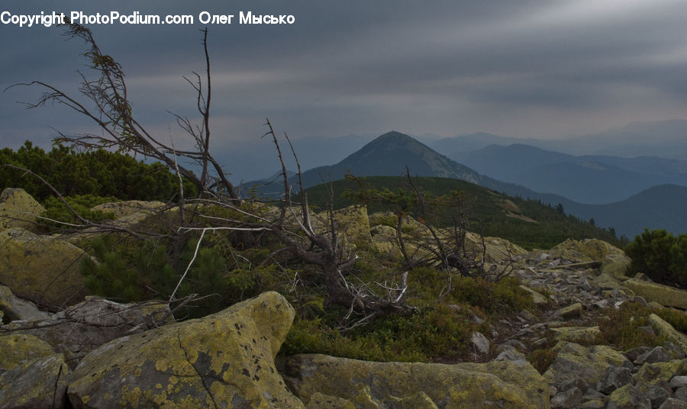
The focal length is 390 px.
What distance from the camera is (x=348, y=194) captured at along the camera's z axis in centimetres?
1504

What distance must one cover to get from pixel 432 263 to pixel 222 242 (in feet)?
26.2

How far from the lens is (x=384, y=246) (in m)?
15.8

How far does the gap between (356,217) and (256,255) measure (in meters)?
8.46

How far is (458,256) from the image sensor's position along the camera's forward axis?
43.2 ft

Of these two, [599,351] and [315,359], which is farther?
[599,351]

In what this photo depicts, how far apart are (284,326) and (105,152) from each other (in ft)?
85.7

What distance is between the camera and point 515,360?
630 centimetres

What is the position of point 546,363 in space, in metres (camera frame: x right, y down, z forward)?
(3.55, 2.78, 6.79)

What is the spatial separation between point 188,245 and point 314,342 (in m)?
3.36

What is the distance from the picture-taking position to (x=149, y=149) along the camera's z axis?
887cm

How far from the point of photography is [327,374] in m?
5.04

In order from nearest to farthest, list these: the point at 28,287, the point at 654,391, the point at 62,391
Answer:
1. the point at 62,391
2. the point at 654,391
3. the point at 28,287

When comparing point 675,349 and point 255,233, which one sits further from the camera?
point 255,233

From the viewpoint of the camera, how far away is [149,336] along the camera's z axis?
14.4 feet

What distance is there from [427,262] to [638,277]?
26.8 feet

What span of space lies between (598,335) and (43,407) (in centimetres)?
914

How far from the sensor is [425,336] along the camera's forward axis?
7594 millimetres

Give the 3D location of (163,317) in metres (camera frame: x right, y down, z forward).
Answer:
(-2.44, 1.54, 5.28)

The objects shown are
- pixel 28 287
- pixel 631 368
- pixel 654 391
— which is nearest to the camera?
pixel 654 391

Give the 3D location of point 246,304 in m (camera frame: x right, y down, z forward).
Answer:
(-1.18, 1.23, 4.77)

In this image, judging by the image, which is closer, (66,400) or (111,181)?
(66,400)

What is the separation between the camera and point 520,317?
10.2 metres
